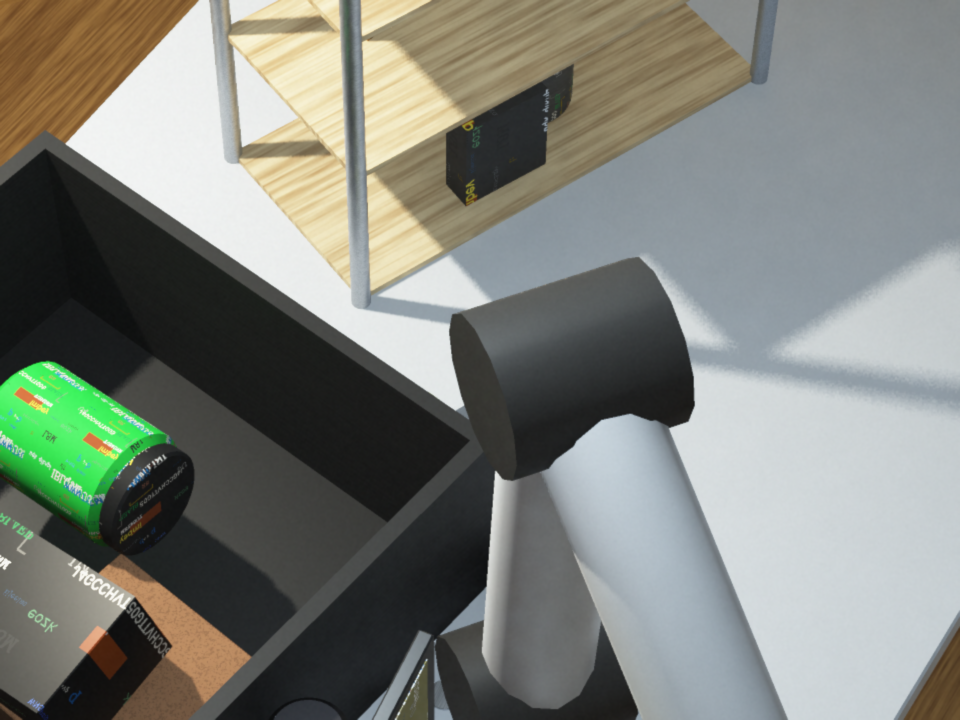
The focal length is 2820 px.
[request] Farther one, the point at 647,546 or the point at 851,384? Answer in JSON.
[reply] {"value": "point at 851,384"}
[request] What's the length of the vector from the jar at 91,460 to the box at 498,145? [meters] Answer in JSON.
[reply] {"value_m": 0.4}
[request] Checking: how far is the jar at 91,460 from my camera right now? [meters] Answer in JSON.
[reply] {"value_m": 1.8}
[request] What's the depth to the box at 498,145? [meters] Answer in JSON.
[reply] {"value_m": 2.1}
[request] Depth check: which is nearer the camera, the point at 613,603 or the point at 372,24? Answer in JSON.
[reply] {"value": "point at 613,603"}
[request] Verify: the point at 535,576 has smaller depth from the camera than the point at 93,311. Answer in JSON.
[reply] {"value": true}
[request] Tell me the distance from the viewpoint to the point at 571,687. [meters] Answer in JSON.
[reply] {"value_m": 1.6}
